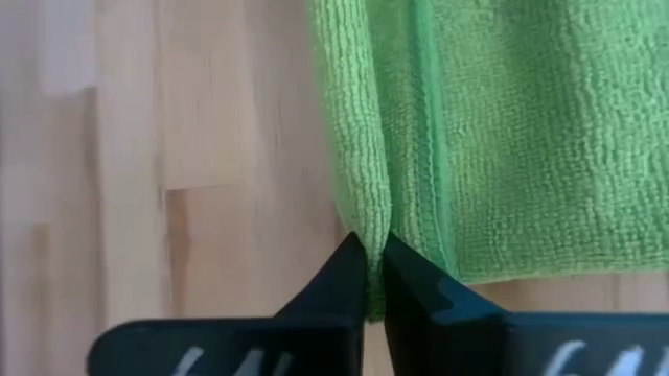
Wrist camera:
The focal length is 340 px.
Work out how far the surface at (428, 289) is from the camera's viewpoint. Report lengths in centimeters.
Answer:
6.7 cm or so.
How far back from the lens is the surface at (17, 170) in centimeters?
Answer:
19.4 cm.
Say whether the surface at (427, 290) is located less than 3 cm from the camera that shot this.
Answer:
no
